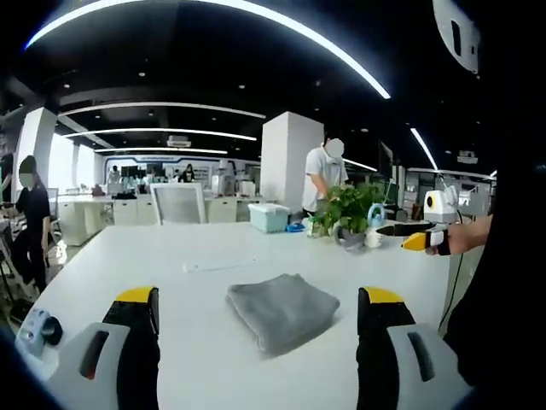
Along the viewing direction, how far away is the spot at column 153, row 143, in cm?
499cm
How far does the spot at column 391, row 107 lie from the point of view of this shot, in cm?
245cm
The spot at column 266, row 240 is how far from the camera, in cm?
84cm
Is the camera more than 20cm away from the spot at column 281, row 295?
Yes
